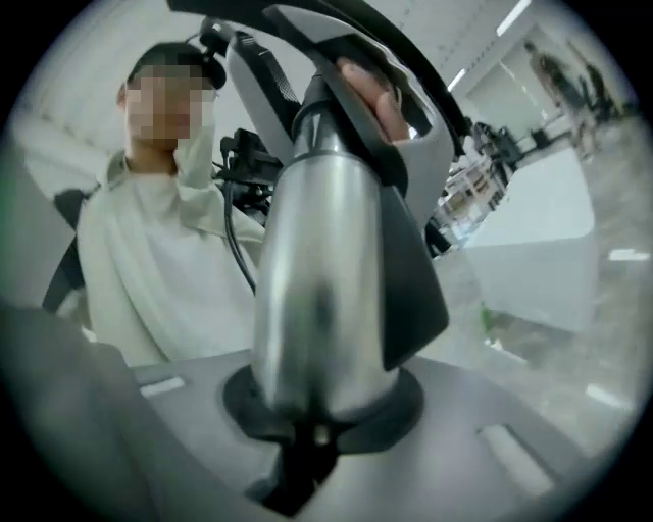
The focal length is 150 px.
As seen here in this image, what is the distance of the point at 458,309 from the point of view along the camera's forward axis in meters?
1.047

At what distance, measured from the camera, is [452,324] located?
3.181 feet

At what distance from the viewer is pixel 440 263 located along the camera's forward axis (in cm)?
188.9

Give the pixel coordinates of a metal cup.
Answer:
(316, 286)

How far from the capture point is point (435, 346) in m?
0.928

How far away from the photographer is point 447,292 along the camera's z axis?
4.381ft
